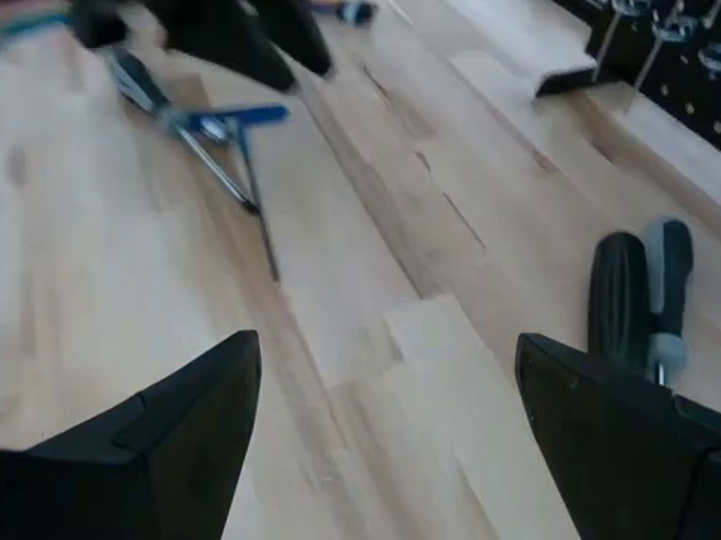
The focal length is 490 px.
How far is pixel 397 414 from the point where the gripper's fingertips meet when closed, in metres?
0.13

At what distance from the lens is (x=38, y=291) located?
262mm

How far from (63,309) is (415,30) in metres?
0.41

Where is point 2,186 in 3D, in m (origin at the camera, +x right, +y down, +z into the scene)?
(-0.237, -0.055, 0.311)

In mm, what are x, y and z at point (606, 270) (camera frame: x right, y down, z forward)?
(136, 0, 271)

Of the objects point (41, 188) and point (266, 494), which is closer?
point (266, 494)

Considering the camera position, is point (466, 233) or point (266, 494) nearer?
point (266, 494)

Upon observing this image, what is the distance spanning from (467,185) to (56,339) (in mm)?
269

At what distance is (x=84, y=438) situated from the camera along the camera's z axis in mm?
60

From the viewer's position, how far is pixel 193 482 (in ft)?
0.23

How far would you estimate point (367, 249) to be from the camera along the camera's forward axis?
0.30m

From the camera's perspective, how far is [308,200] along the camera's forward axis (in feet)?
1.06

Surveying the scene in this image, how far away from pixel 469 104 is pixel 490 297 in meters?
0.20

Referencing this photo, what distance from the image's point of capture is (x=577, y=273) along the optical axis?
0.974ft

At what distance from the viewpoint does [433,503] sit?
0.681ft

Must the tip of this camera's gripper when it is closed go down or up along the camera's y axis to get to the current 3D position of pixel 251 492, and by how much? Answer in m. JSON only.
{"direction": "down", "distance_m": 0.076}

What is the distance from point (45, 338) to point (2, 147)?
18.0 centimetres

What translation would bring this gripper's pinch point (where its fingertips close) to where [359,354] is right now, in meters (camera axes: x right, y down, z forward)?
(-0.008, 0.025, 0.142)

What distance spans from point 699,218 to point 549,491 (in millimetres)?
236

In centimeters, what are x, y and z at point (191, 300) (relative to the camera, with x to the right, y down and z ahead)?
(-9.3, 1.7, 26.5)

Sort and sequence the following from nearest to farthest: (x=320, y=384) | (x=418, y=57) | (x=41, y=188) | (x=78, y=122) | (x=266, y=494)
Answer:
(x=266, y=494) < (x=320, y=384) < (x=41, y=188) < (x=78, y=122) < (x=418, y=57)

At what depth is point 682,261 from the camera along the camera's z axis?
0.892 feet

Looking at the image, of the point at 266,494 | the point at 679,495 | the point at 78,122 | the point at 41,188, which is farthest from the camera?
the point at 78,122

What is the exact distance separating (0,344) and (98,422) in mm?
231

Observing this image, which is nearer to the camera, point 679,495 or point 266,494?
point 679,495

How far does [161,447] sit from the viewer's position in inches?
2.36

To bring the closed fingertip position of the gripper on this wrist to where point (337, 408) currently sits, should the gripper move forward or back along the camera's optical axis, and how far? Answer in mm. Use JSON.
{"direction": "forward", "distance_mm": 122}
